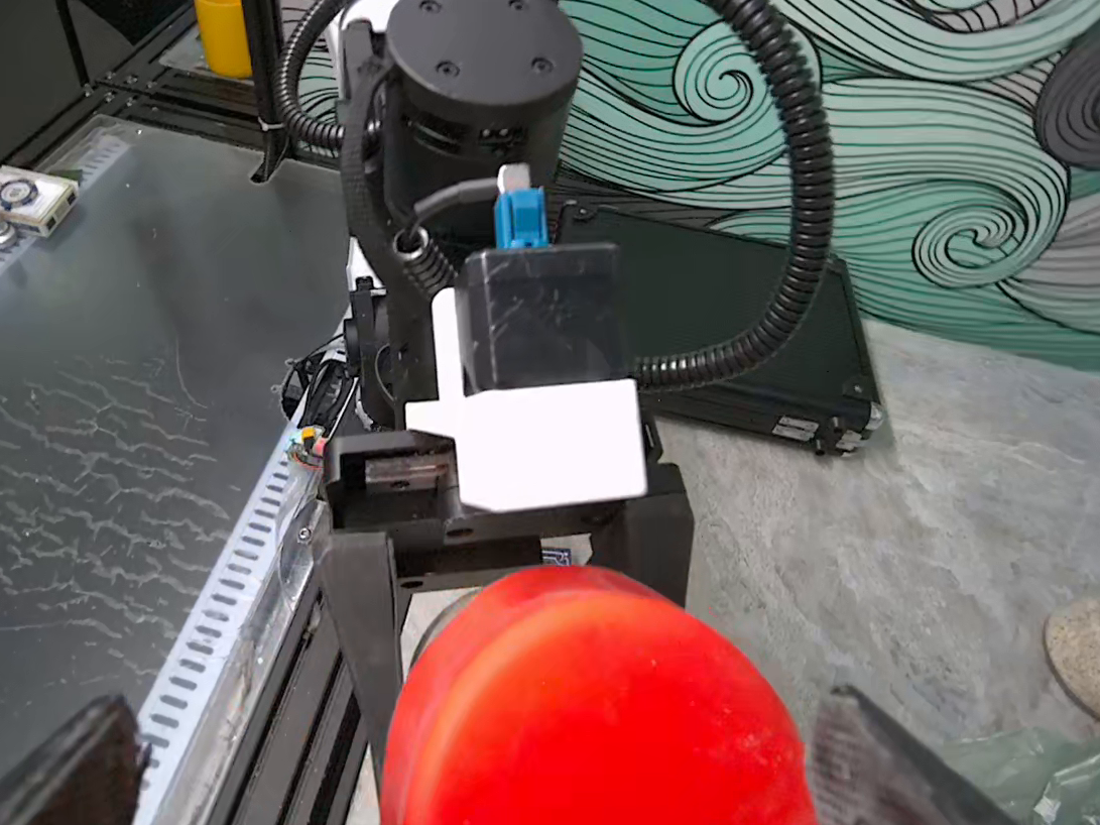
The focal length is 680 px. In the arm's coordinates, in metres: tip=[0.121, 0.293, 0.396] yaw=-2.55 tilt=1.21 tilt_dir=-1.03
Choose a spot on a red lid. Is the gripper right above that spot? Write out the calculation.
Red lid: pixel (600, 748)
Going straight down, the gripper lands at: (464, 727)
Error right in the picture ~ 0.018 m
Error up in the picture ~ -0.002 m
Picture right, in the arm's axes = (cos(yaw), sin(yaw)) = (cos(-2.55), sin(-2.55)) = (-0.830, -0.558)
Picture up, in the arm's axes = (-sin(yaw), cos(yaw)) = (0.558, -0.830)
Move = error right * picture right + error up * picture up = 0.018 * (-0.830, -0.558) + (-0.002) * (0.558, -0.830) = (-0.016, -0.008) m
Target = tip + move = (0.121, 0.293) + (-0.016, -0.008) = (0.105, 0.285) m
Distance to move = sqrt((-0.016)**2 + (-0.008)**2) = 0.018 m
Lined up (within 0.02 m)? 0.018 < 0.02, so yes
